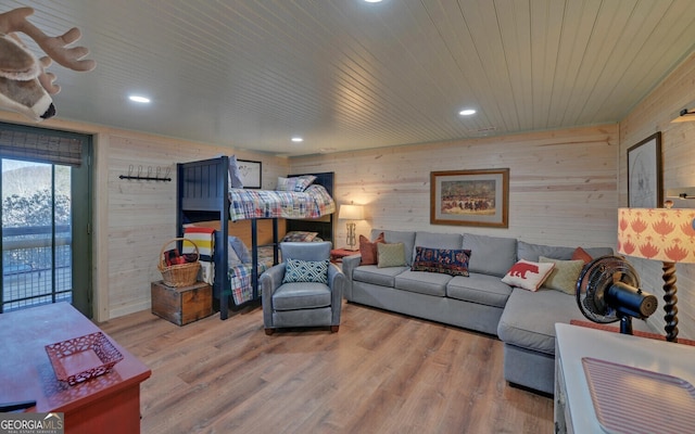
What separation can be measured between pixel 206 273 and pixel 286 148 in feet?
7.55

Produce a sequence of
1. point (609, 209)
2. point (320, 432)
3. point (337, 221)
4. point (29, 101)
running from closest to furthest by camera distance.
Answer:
point (29, 101), point (320, 432), point (609, 209), point (337, 221)

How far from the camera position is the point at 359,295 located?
4.09m

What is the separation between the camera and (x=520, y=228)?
12.9ft

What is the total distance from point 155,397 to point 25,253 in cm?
236

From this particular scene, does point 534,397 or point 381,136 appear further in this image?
point 381,136

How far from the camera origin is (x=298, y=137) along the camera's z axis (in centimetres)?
413

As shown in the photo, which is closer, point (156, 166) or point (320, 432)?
point (320, 432)

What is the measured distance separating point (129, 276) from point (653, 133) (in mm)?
5557

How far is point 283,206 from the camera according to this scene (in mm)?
4340

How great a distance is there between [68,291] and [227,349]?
216 cm

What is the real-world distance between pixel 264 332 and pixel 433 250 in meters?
2.28

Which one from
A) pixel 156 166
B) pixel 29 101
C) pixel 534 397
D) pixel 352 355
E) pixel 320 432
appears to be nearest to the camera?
pixel 29 101

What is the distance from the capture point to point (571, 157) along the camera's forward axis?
11.8 ft

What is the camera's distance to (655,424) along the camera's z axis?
85 centimetres

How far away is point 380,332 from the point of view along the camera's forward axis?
3.29 meters

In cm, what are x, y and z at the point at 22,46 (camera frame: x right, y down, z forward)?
(-88, -46, 82)

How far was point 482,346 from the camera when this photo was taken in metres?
3.00

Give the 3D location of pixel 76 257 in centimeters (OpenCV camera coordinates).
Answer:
(-310, 47, 348)

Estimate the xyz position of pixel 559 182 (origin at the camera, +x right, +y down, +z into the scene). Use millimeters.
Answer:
(2556, -412, 3660)

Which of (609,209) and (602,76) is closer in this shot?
(602,76)

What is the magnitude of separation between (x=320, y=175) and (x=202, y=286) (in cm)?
281

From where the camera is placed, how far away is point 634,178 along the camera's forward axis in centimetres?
283
